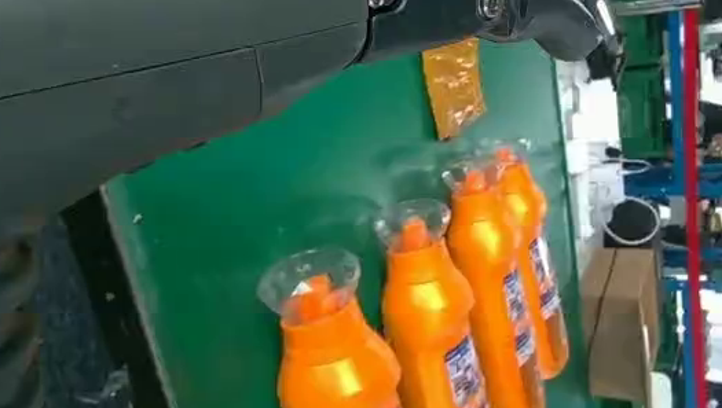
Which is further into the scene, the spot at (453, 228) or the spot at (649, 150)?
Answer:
The spot at (649, 150) is the more distant one.
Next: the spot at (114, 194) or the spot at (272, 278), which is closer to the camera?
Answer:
That's the spot at (114, 194).
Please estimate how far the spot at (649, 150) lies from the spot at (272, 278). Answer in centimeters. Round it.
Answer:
Close to 241 cm.
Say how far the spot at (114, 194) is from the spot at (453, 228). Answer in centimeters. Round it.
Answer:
I'd say 33 cm.
